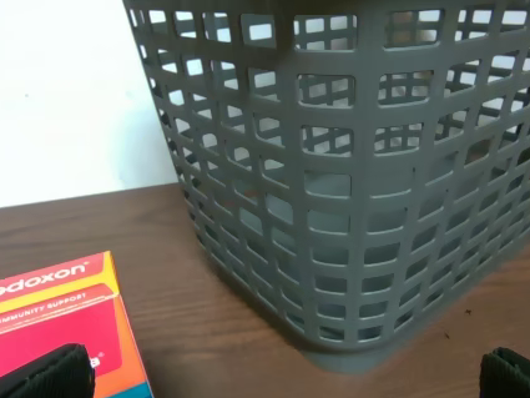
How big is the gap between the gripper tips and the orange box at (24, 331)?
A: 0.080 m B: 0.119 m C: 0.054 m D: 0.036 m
B

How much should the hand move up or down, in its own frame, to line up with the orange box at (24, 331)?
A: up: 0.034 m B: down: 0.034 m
B

